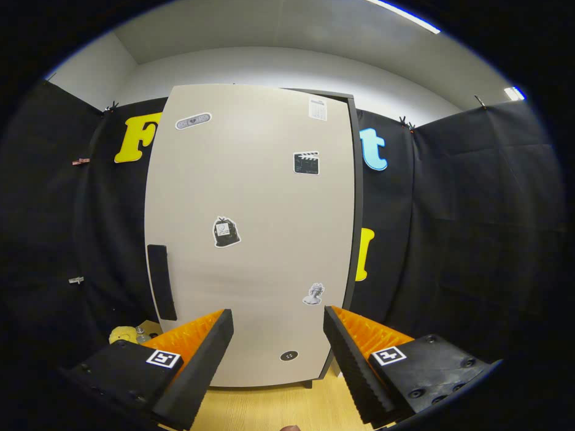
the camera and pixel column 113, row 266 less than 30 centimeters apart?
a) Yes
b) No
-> b) No
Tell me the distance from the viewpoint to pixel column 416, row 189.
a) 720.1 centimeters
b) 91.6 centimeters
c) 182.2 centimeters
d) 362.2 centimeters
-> b) 91.6 centimeters
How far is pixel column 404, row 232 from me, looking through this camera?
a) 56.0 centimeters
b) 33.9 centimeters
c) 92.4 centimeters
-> c) 92.4 centimeters
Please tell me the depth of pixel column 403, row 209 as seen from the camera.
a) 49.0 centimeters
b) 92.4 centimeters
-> b) 92.4 centimeters
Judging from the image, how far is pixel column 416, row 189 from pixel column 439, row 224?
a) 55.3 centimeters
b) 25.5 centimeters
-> b) 25.5 centimeters
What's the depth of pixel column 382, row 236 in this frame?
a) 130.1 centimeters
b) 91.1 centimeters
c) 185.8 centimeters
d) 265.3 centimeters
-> b) 91.1 centimeters
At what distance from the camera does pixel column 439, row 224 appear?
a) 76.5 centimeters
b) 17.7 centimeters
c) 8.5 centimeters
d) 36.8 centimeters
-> a) 76.5 centimeters
